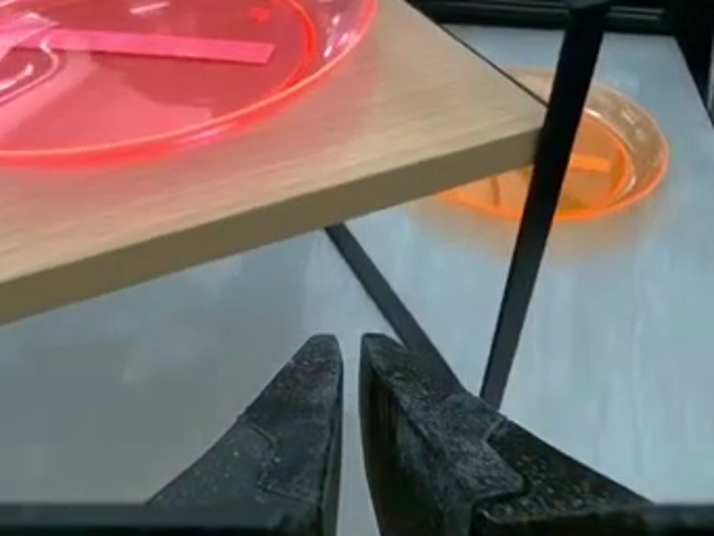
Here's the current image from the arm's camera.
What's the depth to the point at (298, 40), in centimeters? 20.6cm
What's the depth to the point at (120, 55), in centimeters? 20.0cm
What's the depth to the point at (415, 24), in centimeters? 22.0cm
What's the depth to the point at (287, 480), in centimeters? 6.2cm
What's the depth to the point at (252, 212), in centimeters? 15.4cm
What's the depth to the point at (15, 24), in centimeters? 21.2cm
